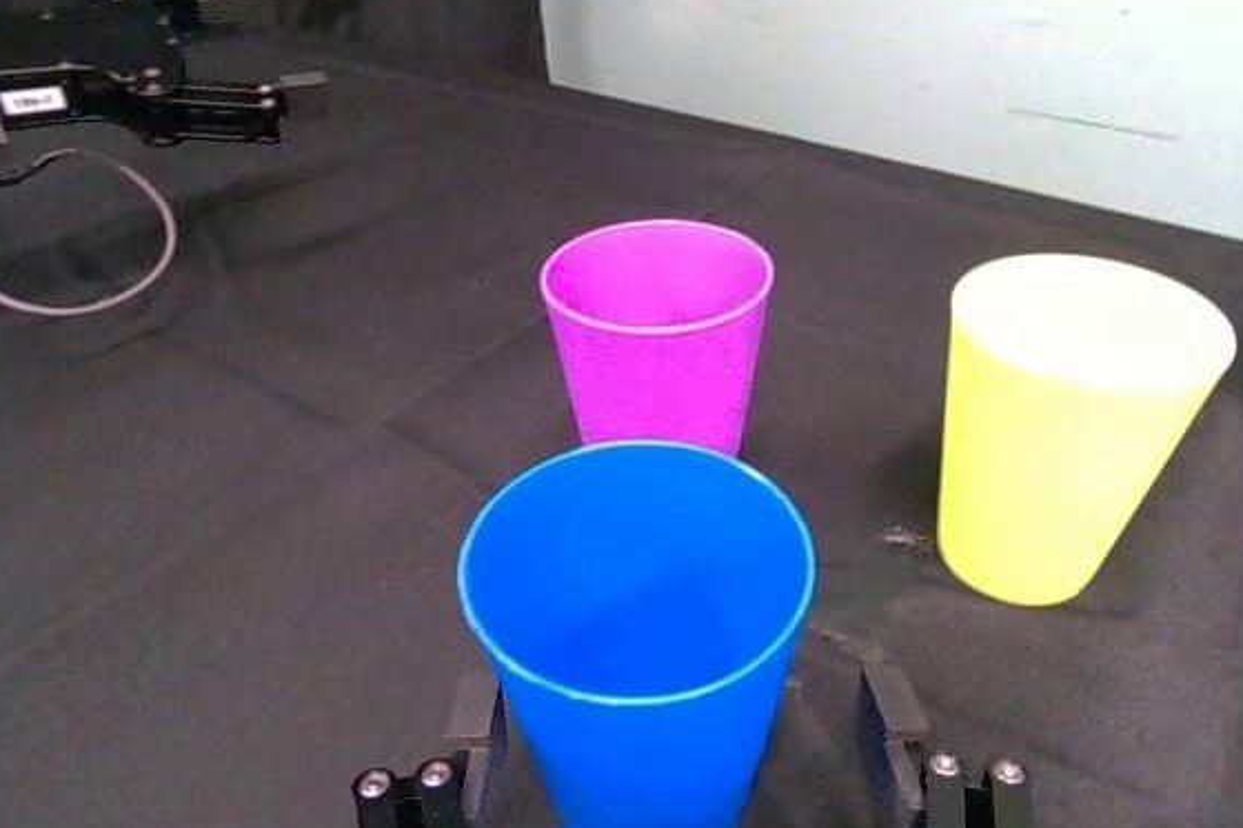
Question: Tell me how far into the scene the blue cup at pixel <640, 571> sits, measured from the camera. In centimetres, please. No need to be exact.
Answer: I'd estimate 20 centimetres.

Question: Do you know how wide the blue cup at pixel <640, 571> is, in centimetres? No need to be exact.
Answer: Somewhere near 6 centimetres.

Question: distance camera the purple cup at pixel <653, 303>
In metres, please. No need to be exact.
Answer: About 0.28 metres.

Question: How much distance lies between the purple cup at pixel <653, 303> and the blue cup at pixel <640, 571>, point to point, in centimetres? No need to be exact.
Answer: About 11 centimetres.

